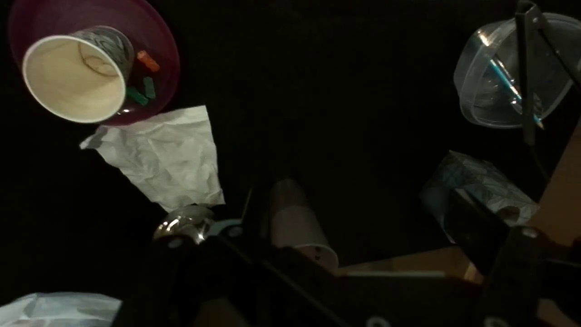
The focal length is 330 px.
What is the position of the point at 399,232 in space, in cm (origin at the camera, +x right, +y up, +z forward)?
(23.2, -14.8, 72.4)

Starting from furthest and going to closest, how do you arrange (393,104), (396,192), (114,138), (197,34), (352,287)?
1. (396,192)
2. (393,104)
3. (114,138)
4. (197,34)
5. (352,287)

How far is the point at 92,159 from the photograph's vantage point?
502mm

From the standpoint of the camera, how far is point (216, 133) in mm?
512

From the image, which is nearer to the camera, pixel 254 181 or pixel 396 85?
pixel 396 85

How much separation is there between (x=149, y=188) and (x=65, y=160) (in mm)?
123

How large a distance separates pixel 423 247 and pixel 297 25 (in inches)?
22.65

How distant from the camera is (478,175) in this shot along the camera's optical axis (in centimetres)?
56.3

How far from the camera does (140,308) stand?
81mm

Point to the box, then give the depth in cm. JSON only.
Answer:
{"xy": [490, 181], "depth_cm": 55.4}

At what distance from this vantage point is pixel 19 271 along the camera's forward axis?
0.60 metres

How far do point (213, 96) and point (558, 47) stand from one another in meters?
0.47

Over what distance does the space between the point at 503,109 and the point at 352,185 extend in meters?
0.27

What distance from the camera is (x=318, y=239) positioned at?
17.97 inches

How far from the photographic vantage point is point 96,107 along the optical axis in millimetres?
367

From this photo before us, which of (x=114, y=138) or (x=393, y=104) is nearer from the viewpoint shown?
(x=114, y=138)

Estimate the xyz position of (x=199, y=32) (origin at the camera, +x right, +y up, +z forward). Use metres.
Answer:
(-0.120, 0.170, 0.427)

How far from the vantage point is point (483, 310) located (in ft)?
0.24
